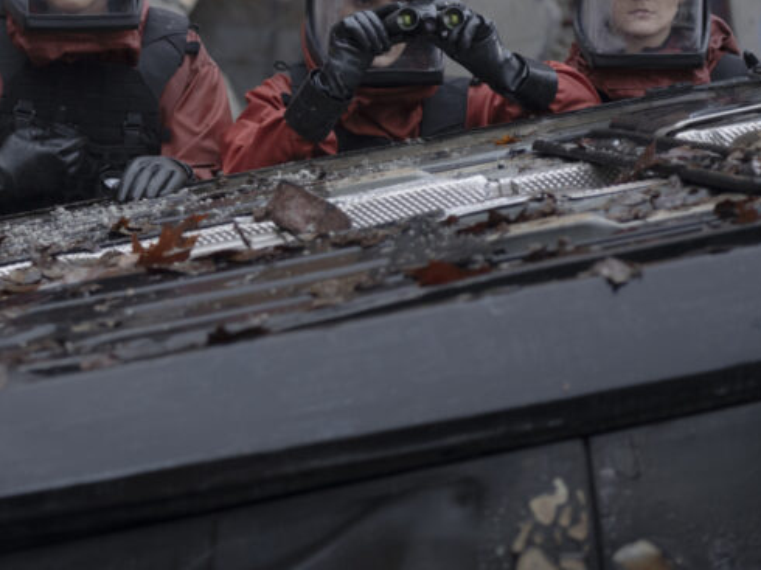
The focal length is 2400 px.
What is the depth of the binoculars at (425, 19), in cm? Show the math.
Endpoints: (383, 21), (466, 15)
Real span ~ 13.7 cm
Span in pixels = sqrt((466 - 383)**2 + (21 - 15)**2) = 83 px
Distance from the camera = focal length * real span / span in pixels = 2400 * 13.7 / 83 = 396.1 cm
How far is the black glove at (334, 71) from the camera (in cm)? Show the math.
Endpoints: (378, 13), (296, 135)
Real span ~ 24.2 cm
Span in pixels = sqrt((378 - 296)**2 + (135 - 13)**2) = 147 px
Distance from the camera = focal length * real span / span in pixels = 2400 * 24.2 / 147 = 395.1 cm
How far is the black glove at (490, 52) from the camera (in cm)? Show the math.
Endpoints: (437, 13), (554, 100)
Real span ~ 24.0 cm
Span in pixels = sqrt((554 - 437)**2 + (100 - 13)**2) = 146 px
Distance from the camera = focal length * real span / span in pixels = 2400 * 24.0 / 146 = 394.5 cm
